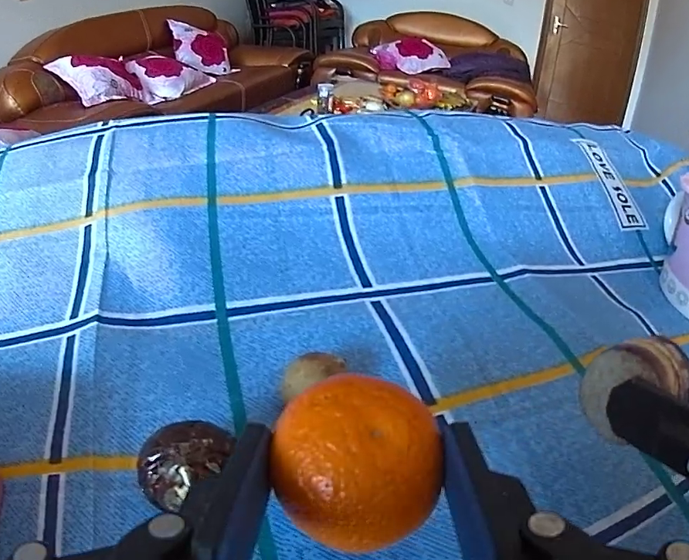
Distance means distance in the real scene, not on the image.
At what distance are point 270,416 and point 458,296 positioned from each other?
124 mm

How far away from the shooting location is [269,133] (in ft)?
1.000

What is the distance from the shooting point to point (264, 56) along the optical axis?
119.10 inches

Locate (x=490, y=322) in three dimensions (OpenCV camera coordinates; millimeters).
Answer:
(75, 21, 234)

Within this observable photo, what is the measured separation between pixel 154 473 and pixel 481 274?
209mm

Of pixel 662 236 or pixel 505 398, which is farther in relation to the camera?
pixel 662 236

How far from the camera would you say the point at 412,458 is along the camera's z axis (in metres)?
0.103

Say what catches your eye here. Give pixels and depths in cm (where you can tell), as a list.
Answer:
- blue checked tablecloth (293, 249): 26.6 cm
- dark foil-wrapped ball (185, 464): 12.6 cm
- door (598, 12): 312.0 cm
- kiwi (313, 375)

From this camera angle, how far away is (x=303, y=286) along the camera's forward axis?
24.7 centimetres

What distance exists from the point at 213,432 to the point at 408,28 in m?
3.778

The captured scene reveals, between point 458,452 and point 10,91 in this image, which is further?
point 10,91

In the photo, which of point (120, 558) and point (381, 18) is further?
point (381, 18)

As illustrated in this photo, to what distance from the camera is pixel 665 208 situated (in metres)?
0.347

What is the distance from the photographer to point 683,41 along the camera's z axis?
8.487ft

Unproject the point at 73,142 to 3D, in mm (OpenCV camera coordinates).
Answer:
(-186, -98, 278)

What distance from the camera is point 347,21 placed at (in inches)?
147.56

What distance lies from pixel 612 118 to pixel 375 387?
4439 millimetres

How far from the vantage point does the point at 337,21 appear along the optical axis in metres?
3.602
